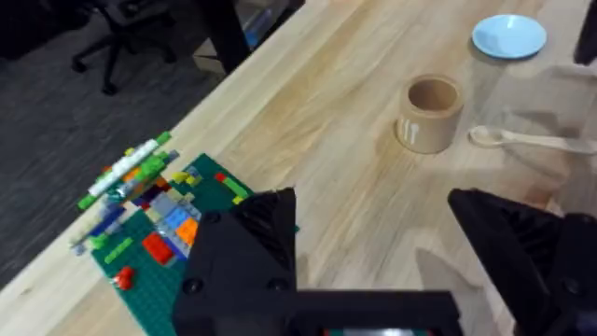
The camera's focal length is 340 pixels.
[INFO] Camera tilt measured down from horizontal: 55°
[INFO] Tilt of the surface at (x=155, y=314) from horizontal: 2°
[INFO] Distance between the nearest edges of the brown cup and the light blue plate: 11.5 cm
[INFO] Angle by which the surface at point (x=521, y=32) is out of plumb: 78°
